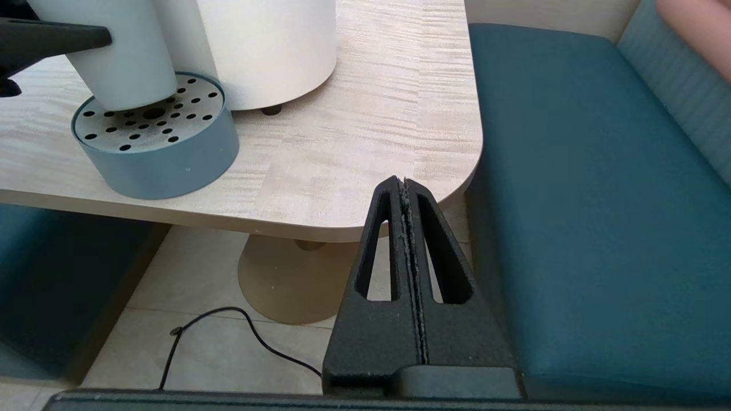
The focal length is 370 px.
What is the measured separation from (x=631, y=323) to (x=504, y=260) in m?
0.212

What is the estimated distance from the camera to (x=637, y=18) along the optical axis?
1.136 m

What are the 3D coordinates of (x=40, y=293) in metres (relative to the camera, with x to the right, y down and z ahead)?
(-0.629, 0.165, 0.705)

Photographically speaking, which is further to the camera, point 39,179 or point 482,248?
point 482,248

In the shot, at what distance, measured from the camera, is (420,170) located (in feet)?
1.123

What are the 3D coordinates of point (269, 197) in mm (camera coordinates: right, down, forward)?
(-83, -9, 314)

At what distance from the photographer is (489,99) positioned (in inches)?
37.89

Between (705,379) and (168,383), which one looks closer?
(705,379)

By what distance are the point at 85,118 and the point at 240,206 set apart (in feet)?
0.475

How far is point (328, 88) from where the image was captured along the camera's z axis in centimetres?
42.6

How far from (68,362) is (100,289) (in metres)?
0.163

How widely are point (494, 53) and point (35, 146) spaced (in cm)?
112.9

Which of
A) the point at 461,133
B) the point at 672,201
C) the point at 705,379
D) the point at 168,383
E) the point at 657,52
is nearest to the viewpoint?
the point at 461,133

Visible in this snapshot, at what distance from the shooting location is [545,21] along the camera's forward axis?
1233mm

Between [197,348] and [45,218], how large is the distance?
0.452 metres

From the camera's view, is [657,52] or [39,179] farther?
[657,52]

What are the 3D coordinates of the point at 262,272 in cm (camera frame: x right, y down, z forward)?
(-30.1, 18.9, 106.6)

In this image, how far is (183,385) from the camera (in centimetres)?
89.3

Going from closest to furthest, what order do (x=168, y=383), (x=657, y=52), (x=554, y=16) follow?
(x=168, y=383) < (x=657, y=52) < (x=554, y=16)

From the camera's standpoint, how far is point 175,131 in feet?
0.957

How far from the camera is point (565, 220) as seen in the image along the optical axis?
705 mm

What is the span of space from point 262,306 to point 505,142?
751 millimetres

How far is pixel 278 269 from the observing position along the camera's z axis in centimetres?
107.5
